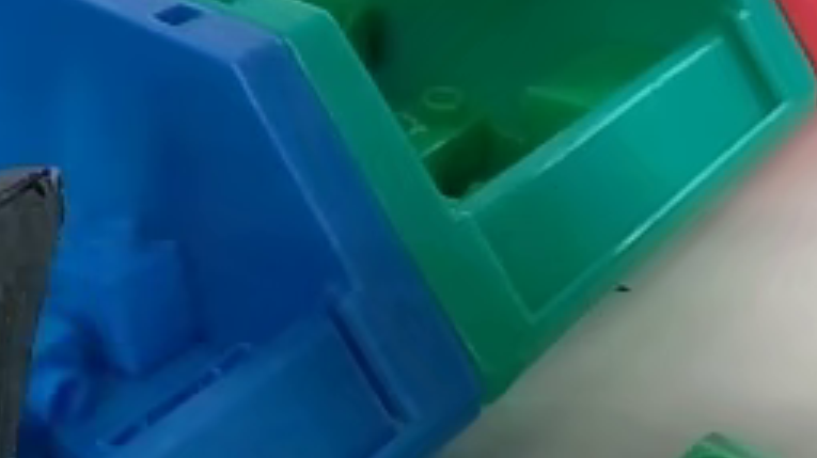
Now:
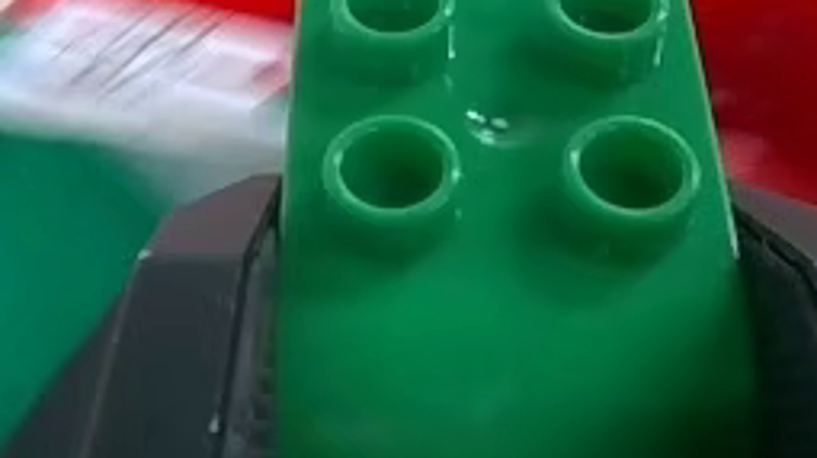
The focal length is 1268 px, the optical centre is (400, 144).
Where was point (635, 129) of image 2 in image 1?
moved
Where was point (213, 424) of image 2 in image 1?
on the gripper
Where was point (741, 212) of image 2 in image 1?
on the gripper
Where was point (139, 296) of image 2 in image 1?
on the gripper
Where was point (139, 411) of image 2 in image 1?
on the gripper
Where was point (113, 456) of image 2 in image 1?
on the gripper
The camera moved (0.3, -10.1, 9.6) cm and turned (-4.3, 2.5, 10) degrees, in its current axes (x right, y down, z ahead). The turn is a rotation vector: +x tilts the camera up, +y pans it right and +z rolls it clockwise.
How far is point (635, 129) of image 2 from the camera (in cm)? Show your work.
In image 1: it moved, so can't triangulate
Depth by eye ≈ 8.6 cm
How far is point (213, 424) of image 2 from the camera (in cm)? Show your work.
In image 1: it moves with the camera, so can't triangulate
Depth by eye ≈ 6.3 cm
